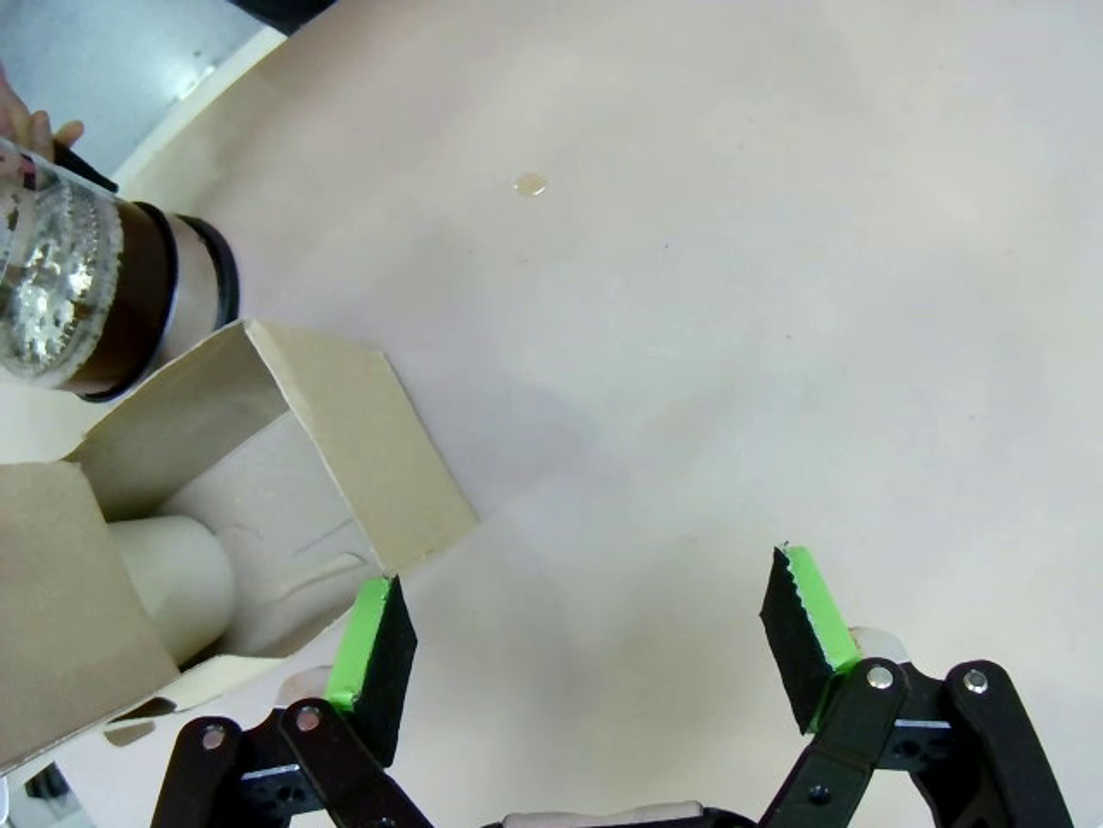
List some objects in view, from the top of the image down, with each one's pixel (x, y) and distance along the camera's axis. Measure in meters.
glass coffee press: [99, 290], 0.193 m
open cardboard box: [311, 461], 0.258 m
white cylindrical object: [181, 575], 0.228 m

